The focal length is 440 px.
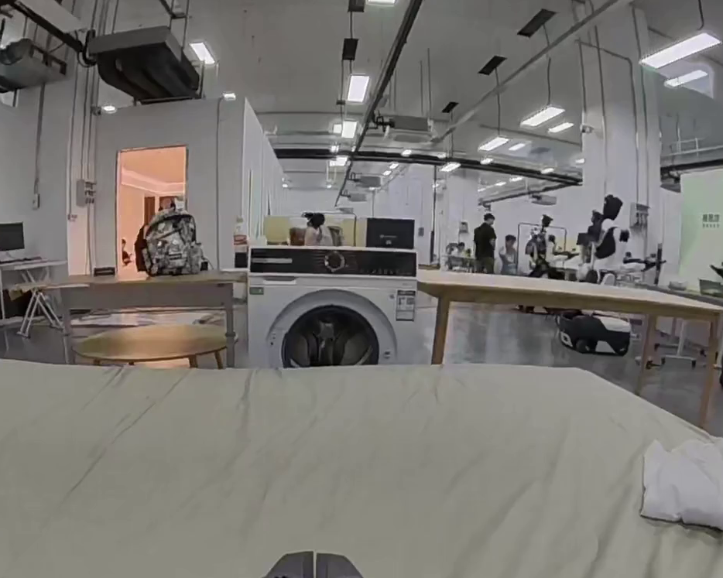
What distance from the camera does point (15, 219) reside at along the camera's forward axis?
486.5 cm

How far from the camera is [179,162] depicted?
6.447 metres

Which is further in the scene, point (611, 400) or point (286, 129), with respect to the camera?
point (286, 129)

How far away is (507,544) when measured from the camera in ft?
1.250

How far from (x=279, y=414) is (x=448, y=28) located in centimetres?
884.5

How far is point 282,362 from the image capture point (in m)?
1.534

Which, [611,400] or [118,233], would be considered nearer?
[611,400]

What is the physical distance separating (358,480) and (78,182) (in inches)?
262.14

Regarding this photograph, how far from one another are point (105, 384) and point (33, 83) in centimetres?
645.4

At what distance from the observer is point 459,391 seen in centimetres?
85.2

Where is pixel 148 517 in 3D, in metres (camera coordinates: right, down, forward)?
(-0.225, 0.237, 0.383)

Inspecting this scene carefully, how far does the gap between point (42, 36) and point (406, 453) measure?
6.964m

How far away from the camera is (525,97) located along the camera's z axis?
787.5 centimetres

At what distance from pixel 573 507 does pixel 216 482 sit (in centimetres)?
43.6

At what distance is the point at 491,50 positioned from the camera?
8.385m

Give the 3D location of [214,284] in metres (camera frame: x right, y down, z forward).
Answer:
(-0.540, -0.026, 1.566)

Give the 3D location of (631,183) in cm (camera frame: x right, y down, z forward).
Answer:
(412.2, -174.0, 594.1)

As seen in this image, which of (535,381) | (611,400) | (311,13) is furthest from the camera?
(311,13)

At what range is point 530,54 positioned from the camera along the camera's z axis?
8.254 metres

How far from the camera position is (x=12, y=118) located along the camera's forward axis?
15.434 ft

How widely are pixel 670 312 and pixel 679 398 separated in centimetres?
163.4

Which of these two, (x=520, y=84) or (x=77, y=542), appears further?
(x=520, y=84)

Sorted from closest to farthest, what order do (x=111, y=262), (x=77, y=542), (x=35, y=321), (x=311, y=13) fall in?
1. (x=77, y=542)
2. (x=35, y=321)
3. (x=111, y=262)
4. (x=311, y=13)
